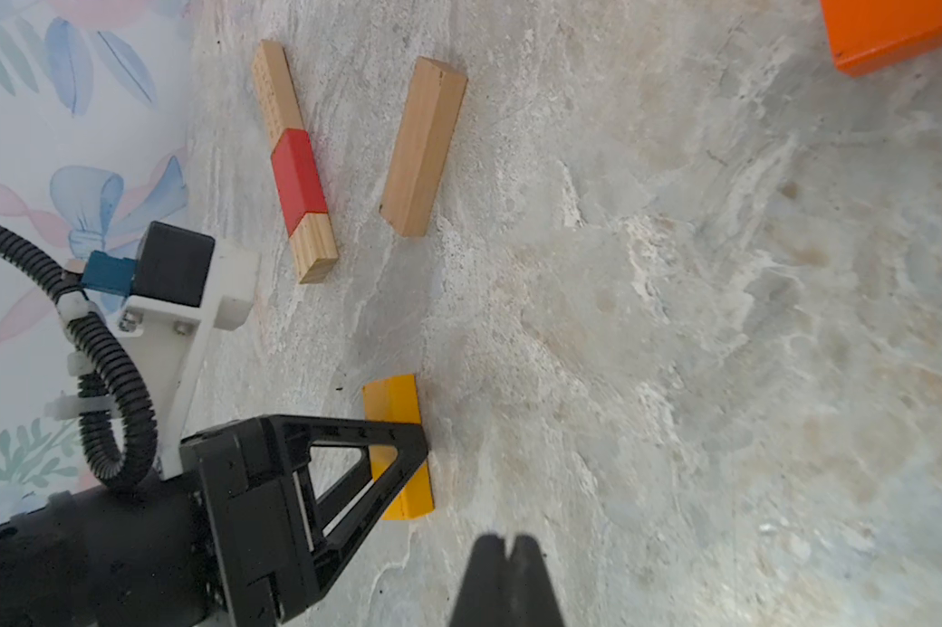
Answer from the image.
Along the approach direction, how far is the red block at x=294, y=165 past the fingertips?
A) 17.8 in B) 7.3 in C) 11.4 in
C
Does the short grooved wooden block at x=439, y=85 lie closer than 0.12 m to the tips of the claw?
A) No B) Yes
A
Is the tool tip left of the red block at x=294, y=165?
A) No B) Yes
A
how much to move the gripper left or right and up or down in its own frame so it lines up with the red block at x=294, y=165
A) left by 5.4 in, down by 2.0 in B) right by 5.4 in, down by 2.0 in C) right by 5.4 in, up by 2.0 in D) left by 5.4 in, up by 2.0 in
A
